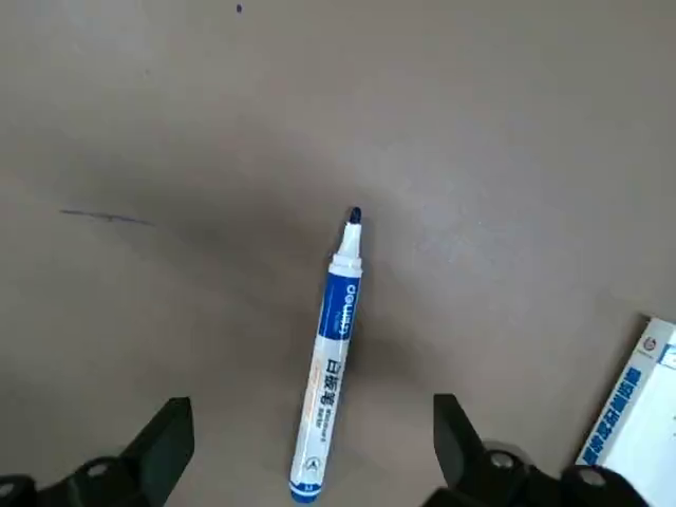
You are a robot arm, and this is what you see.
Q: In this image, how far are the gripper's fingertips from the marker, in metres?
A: 0.027
